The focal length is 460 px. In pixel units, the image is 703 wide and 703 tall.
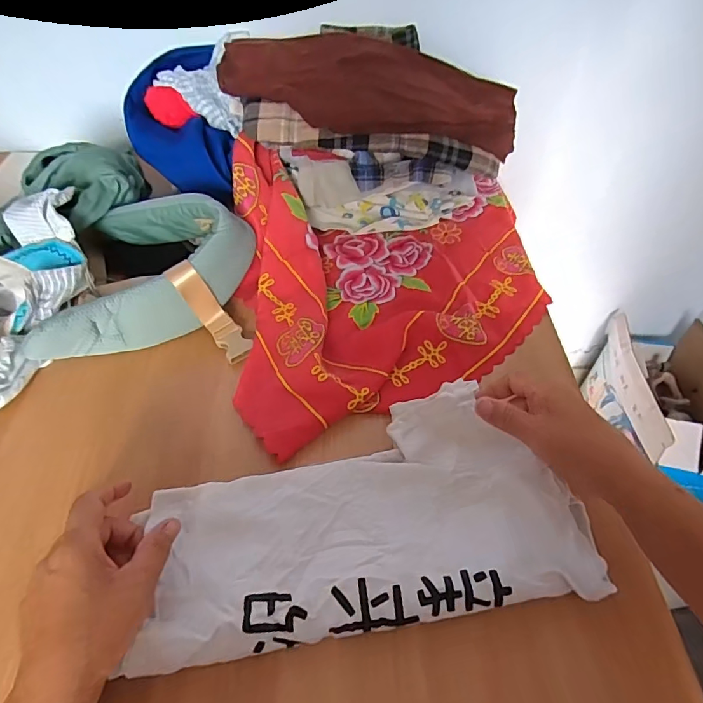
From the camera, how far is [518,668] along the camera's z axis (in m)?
0.319

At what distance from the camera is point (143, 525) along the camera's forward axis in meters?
0.366

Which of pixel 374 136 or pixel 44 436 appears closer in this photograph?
pixel 44 436

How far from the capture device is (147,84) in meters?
0.626

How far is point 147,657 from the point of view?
0.992ft

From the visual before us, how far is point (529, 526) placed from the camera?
0.353 m

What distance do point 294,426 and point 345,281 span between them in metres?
0.221

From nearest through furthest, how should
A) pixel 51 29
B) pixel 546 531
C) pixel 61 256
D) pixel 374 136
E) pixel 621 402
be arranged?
pixel 546 531 → pixel 61 256 → pixel 374 136 → pixel 51 29 → pixel 621 402

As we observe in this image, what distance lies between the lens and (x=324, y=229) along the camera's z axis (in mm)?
639

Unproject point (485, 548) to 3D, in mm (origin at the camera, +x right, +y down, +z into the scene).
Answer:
(99, 146, 341)

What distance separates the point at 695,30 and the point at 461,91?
525mm

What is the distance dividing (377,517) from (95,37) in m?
0.951

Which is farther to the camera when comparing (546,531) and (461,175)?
(461,175)

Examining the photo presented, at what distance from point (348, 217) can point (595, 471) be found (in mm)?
455

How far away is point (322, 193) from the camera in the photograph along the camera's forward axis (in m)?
0.604

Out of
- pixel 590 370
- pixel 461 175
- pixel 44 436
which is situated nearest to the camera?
pixel 44 436

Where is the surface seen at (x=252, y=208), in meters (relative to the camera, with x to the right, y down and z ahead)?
(-0.120, -0.173, 0.558)

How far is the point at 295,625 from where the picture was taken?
0.313m

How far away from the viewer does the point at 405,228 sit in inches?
25.33

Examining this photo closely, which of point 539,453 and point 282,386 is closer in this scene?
point 539,453

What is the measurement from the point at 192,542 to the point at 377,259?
398mm

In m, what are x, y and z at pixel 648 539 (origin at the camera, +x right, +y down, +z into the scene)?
(0.205, 0.130, 0.319)

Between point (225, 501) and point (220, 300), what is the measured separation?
23.0cm
